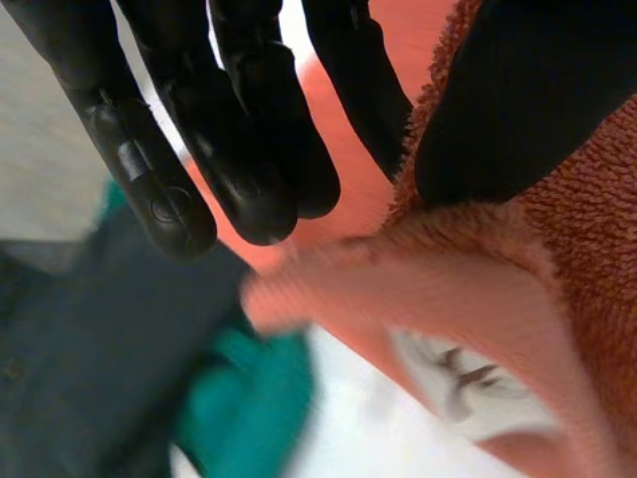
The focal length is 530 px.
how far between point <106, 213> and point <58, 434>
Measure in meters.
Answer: 0.241 metres
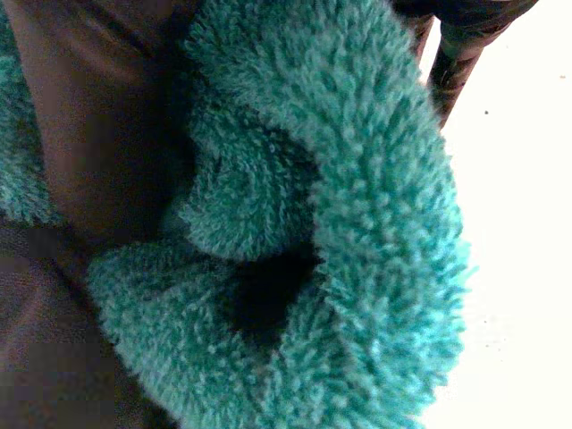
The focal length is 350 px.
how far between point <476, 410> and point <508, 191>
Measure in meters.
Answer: 0.367 metres
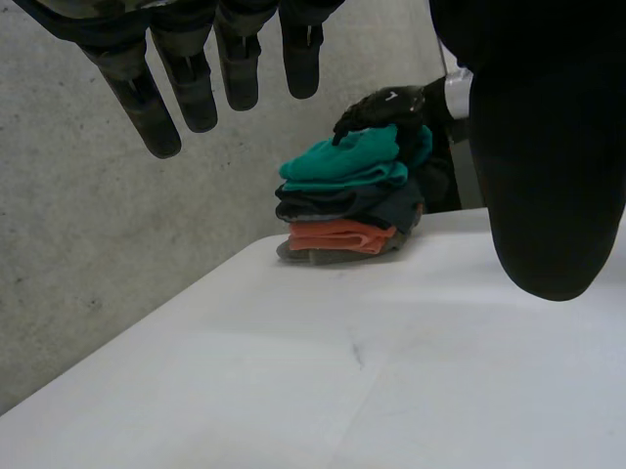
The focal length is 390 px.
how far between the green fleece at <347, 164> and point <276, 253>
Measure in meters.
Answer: 0.320 metres
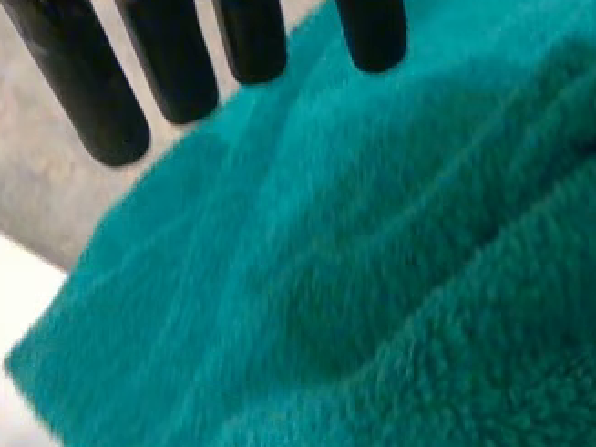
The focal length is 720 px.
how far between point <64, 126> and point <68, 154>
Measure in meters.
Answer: 0.020 metres
